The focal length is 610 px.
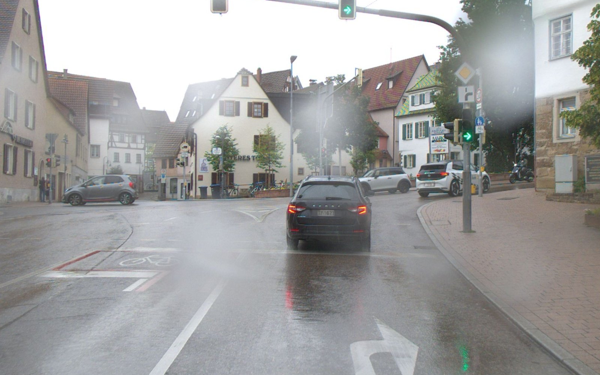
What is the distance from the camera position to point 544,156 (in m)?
24.3

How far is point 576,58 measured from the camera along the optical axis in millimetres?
13062

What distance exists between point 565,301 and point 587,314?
673mm

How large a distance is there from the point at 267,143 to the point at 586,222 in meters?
38.3

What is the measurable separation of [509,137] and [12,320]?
44.8 m

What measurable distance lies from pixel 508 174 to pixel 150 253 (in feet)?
113

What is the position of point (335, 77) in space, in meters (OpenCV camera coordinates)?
(2.46, -7.27, 41.98)

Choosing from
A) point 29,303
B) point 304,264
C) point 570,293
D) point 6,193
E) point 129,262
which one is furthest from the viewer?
point 6,193

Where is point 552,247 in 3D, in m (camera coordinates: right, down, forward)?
(5.18, 1.18, 12.28)

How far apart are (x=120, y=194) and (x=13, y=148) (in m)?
12.1

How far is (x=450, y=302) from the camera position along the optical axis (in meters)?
7.80

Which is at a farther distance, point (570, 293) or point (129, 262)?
point (129, 262)

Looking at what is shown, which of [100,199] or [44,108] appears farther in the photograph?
[44,108]

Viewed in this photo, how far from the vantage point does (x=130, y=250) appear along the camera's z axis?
40.4 ft

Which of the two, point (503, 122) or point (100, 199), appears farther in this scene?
point (503, 122)

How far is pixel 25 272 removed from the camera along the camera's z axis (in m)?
9.60

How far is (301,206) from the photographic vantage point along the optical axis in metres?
11.8

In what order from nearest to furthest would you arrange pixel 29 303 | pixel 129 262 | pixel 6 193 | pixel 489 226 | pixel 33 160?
1. pixel 29 303
2. pixel 129 262
3. pixel 489 226
4. pixel 6 193
5. pixel 33 160

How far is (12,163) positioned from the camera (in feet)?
127

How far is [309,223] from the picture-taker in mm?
11679

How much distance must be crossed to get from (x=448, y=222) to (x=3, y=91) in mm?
29689

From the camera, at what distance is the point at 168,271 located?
984 cm

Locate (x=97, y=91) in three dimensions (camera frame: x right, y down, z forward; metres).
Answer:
(-25.32, -11.43, 76.92)
